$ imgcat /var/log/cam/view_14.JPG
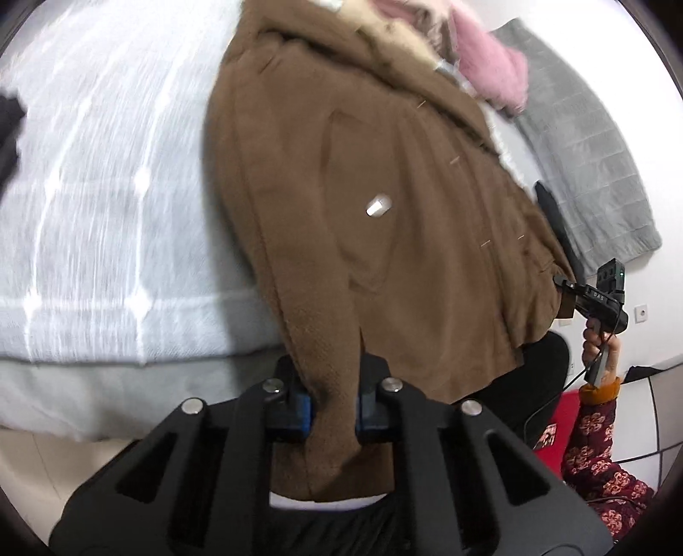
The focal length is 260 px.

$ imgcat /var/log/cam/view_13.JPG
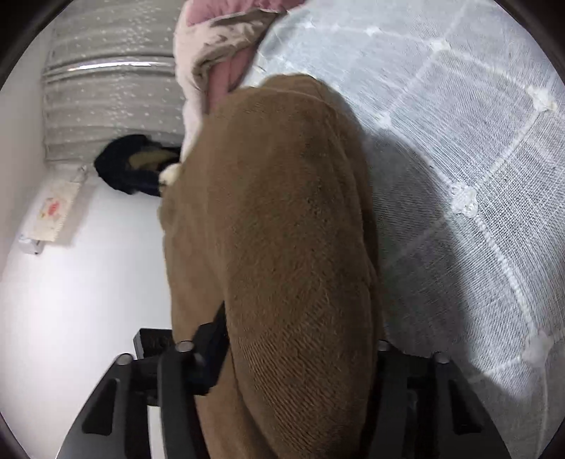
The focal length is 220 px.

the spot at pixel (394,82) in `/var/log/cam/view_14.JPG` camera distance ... 26.9 centimetres
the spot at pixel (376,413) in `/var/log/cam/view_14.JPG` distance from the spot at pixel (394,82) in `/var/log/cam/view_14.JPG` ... 36.3 centimetres
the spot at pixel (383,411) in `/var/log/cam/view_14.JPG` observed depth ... 7.5 centimetres
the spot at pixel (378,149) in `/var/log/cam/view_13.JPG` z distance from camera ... 10.0 centimetres
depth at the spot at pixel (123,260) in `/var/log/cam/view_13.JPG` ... 142.3 centimetres
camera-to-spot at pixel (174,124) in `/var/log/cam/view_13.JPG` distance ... 154.1 centimetres
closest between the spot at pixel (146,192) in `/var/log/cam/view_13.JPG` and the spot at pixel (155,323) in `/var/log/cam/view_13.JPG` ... The spot at pixel (155,323) in `/var/log/cam/view_13.JPG`
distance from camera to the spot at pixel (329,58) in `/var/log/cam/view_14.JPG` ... 22.3 centimetres
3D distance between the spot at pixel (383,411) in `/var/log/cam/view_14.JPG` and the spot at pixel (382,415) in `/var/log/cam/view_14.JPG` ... 0.2 centimetres
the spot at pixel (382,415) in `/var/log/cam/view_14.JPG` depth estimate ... 7.3 centimetres
